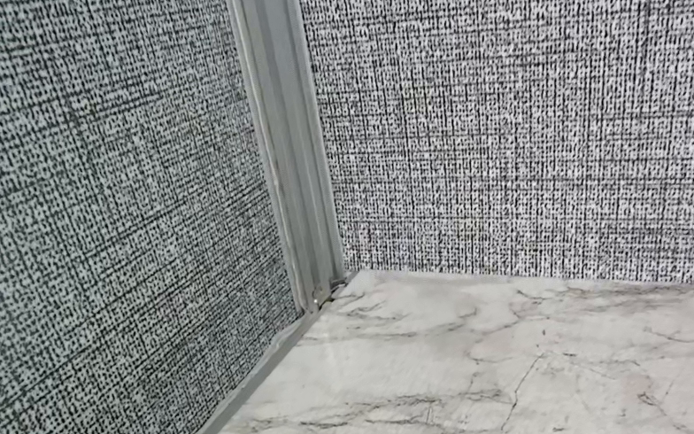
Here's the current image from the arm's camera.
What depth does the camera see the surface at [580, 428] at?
30.5 centimeters
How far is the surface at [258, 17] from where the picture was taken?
53.7 centimeters
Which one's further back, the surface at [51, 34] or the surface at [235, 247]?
the surface at [235, 247]
